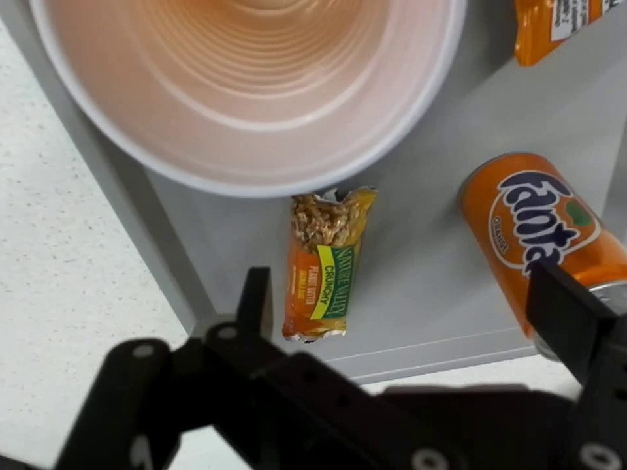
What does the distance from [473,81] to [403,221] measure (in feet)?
0.307

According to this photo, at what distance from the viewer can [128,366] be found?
0.101 meters

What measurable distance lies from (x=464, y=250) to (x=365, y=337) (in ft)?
0.351

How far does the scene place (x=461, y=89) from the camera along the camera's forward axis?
245mm

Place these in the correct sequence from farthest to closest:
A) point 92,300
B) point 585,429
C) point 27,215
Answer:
point 92,300 → point 27,215 → point 585,429

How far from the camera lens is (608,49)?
0.778ft

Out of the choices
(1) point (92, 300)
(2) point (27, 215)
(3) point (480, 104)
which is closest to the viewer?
(3) point (480, 104)

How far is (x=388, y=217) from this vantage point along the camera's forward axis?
0.296 metres

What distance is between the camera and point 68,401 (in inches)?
15.98

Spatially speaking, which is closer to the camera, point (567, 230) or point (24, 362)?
point (567, 230)

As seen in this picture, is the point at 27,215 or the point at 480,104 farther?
the point at 27,215

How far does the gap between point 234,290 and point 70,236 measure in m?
0.109

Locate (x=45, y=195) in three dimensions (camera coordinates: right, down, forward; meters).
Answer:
(-0.154, -0.023, 0.272)

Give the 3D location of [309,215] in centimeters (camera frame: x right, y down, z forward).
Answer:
(-0.2, -1.1, 26.5)

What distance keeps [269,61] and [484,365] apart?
322 millimetres

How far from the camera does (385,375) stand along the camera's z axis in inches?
15.20

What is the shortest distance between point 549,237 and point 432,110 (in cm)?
8.7

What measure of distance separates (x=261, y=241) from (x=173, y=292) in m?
0.064

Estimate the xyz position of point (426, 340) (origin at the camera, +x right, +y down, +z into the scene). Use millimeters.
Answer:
(90, 84, 381)

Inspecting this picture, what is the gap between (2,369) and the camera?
37.3 cm

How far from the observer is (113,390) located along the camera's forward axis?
0.094 m

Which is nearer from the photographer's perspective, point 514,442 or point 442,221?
point 514,442

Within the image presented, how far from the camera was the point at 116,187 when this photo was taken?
250mm
